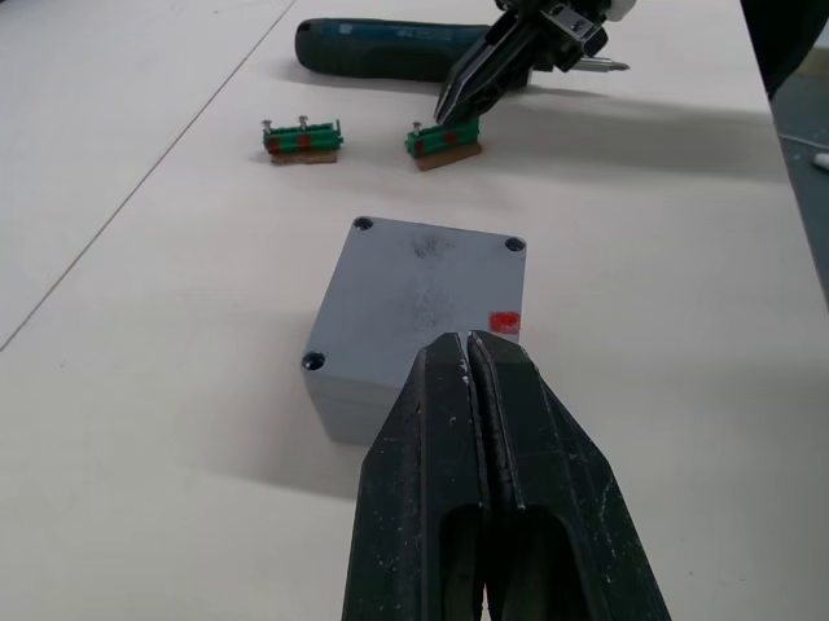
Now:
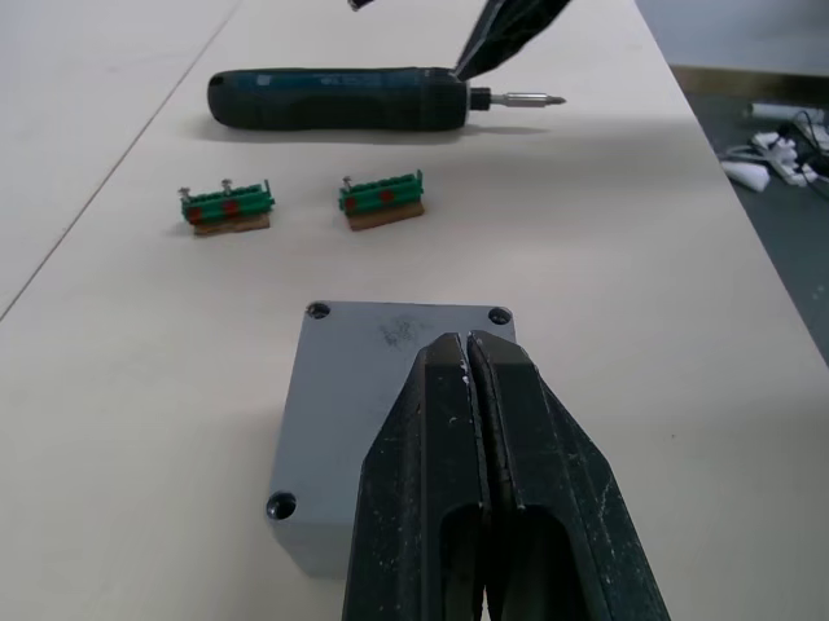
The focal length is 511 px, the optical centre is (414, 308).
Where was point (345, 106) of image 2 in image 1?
[416, 58]
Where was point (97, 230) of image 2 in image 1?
[192, 152]
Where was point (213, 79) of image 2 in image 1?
[301, 25]
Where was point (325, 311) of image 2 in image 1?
[369, 224]
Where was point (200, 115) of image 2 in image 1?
[287, 58]
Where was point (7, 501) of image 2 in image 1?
[111, 352]
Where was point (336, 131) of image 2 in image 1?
[406, 81]
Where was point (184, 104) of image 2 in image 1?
[274, 47]
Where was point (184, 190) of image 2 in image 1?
[267, 122]
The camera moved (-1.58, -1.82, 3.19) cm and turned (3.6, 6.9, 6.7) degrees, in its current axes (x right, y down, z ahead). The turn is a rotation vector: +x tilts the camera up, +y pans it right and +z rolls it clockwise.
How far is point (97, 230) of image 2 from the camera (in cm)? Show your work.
In image 1: (192, 152)
Lens distortion: small
With the camera's turn undone = (192, 152) rotated by (-3.6, -6.9, -6.7) degrees = (103, 209)
Disparity in y = 209 - 230 = -21 px
Pixels from centre = 209 - 308 = -99 px
Depth = (focal length × move down - pixels from centre × move ahead) / disparity = (511 × (-1.82) - (-99) × 3.19) / (-21) = (-930.02 - (-315.81)) / (-21) = -614.21 / (-21) = 29.2 cm
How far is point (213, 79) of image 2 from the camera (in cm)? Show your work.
In image 1: (301, 25)
Lens distortion: small
With the camera's turn undone = (301, 25) rotated by (-3.6, -6.9, -6.7) degrees = (208, 74)
Disparity in x = 208 - 213 = -5 px, too small to triangulate
Estimated depth ≈ 33.8 cm
